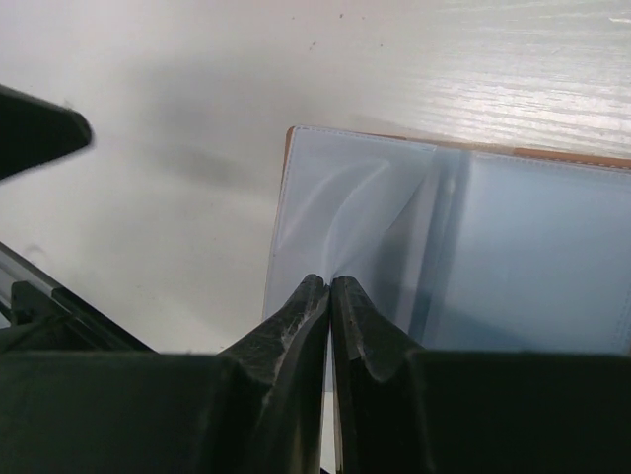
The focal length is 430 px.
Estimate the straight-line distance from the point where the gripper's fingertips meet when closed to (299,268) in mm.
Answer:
47

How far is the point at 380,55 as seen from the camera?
0.173m

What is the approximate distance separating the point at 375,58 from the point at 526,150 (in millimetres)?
73

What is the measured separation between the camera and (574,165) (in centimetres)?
12.7

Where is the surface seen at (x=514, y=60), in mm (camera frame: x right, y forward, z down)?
(68, 141, -60)

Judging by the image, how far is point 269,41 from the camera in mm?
210

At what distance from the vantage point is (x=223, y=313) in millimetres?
242

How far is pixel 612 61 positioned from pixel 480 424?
139 mm

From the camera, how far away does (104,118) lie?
31.2 cm

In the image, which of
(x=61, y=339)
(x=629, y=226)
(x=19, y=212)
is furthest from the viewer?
(x=19, y=212)

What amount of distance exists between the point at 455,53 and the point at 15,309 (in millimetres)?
441

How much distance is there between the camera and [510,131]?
0.469 ft

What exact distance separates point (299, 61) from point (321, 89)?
2.0cm

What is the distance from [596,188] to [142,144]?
25.8cm

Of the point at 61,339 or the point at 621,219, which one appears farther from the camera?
the point at 61,339

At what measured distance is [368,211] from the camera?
0.550ft

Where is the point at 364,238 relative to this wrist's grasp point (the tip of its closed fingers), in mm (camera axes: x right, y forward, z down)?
(14, 20, -17)

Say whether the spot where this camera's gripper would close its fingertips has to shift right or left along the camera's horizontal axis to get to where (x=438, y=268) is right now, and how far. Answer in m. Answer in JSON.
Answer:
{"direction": "right", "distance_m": 0.039}

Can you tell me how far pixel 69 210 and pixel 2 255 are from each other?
0.144 m

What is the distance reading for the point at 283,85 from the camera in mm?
206

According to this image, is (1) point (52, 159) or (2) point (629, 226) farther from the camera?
(1) point (52, 159)

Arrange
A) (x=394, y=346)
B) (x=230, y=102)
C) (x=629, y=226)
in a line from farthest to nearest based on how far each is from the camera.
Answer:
(x=230, y=102), (x=629, y=226), (x=394, y=346)

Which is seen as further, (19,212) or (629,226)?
(19,212)

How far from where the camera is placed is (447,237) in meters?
0.149

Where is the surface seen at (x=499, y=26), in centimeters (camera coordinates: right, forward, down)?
(6.4, 14.3, -7.3)

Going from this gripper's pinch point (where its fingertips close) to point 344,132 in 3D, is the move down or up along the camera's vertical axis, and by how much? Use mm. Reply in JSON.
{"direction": "up", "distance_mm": 61}

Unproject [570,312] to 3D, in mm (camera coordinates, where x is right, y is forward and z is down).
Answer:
(77, 124, 23)
